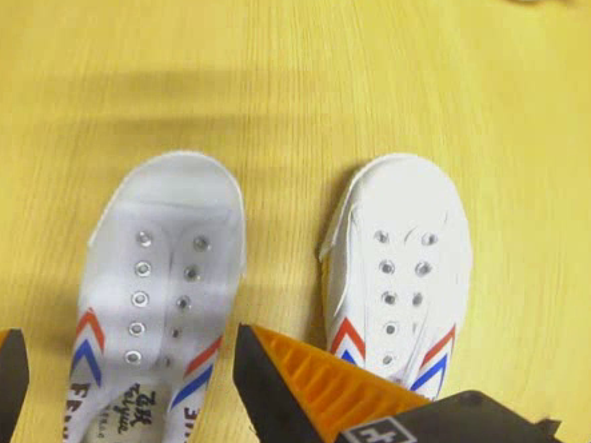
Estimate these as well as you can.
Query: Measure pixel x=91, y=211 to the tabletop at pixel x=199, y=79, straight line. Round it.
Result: around 0.13 m
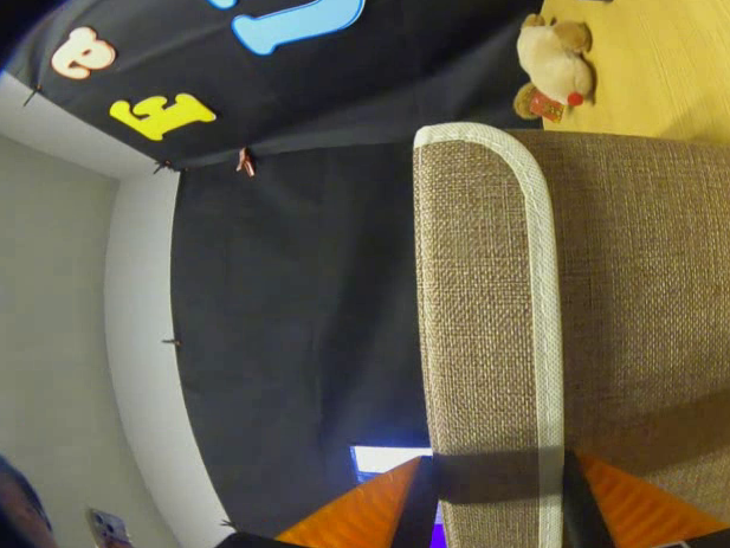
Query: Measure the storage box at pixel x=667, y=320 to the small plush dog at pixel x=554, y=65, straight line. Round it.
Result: around 0.41 m
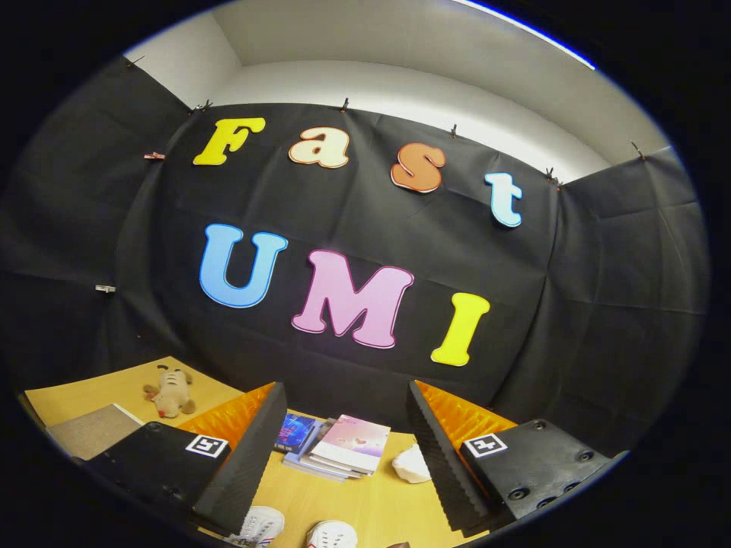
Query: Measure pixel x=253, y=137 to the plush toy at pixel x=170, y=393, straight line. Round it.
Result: around 1.17 m
